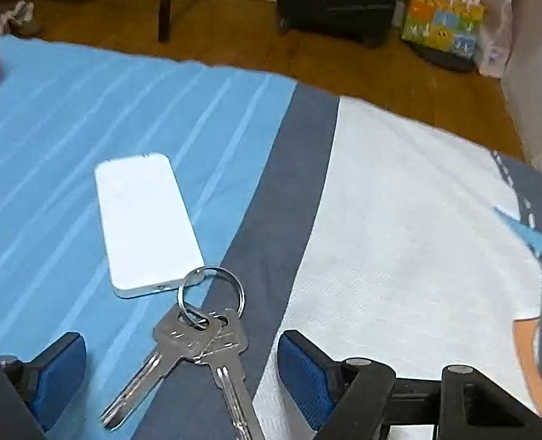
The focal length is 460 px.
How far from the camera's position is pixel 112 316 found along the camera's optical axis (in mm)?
182

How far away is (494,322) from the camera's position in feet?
0.663

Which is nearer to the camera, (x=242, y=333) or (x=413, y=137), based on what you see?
(x=242, y=333)

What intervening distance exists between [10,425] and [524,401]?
200 millimetres

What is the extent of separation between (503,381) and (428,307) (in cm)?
5.1

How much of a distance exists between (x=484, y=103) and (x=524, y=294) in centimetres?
128.4

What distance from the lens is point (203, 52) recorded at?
4.001 feet

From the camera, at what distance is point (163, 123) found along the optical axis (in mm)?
279

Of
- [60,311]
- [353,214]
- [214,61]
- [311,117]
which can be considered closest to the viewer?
[60,311]

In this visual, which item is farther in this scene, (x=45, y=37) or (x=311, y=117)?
(x=45, y=37)

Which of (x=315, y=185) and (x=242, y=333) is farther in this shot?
(x=315, y=185)

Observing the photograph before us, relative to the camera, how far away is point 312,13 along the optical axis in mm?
1321

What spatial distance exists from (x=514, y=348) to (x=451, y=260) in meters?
0.056

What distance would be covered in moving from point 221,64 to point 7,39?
0.881m

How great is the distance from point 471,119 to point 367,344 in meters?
1.217

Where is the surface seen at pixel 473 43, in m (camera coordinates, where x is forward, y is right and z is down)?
(1.404, 0.710, -0.590)

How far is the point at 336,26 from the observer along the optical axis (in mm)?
1345

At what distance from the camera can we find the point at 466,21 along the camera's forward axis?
4.450ft

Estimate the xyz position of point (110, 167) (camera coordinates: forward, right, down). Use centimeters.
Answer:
(22.8, -8.1, -2.8)

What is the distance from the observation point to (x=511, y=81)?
1339 millimetres

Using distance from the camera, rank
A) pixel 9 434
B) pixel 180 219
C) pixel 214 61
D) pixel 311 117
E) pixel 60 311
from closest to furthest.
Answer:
pixel 9 434 < pixel 60 311 < pixel 180 219 < pixel 311 117 < pixel 214 61

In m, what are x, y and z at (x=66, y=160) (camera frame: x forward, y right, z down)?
(0.245, -0.115, -0.035)

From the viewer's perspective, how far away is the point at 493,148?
1157 millimetres
